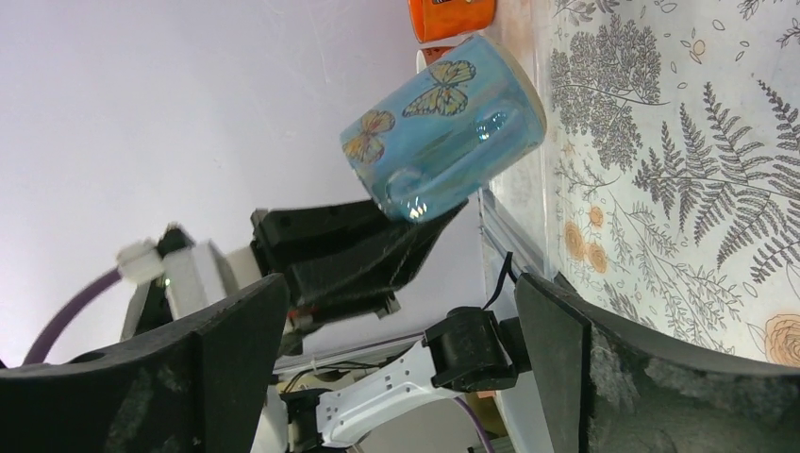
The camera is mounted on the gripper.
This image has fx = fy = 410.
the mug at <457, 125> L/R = right
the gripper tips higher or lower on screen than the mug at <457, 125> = lower
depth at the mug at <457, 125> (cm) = 21.6
